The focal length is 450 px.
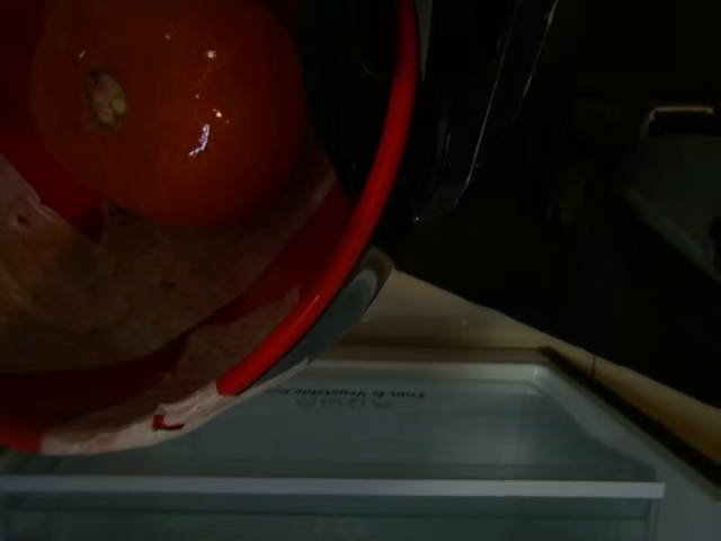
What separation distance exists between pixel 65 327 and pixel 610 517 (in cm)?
37.6

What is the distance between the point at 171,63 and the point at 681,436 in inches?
17.84

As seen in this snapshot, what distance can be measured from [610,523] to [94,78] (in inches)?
16.09

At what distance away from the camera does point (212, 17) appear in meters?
0.09

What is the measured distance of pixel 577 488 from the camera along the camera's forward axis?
31.4cm

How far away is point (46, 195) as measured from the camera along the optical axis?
0.14m

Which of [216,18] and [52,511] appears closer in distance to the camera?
[216,18]

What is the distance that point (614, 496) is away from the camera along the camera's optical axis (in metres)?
0.32

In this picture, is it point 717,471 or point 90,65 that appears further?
point 717,471

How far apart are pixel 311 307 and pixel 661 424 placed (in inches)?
17.68

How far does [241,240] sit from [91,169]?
0.145 feet

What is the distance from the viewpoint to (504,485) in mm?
313

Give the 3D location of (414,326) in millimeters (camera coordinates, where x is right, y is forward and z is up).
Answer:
(75, 606, -60)

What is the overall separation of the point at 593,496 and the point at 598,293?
34.4 cm

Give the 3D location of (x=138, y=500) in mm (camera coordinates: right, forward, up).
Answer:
(-159, 319, -157)

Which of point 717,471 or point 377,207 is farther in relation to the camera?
point 717,471

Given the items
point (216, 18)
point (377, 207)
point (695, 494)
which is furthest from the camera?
point (695, 494)

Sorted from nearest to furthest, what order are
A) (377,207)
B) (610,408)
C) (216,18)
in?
(377,207) → (216,18) → (610,408)

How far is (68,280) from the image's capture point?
13.8cm

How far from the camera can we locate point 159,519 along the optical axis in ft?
1.06

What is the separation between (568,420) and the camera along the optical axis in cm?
45.3

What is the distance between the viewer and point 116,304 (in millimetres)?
139

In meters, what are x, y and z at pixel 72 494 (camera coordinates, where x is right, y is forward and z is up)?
(-0.202, 0.315, -0.150)
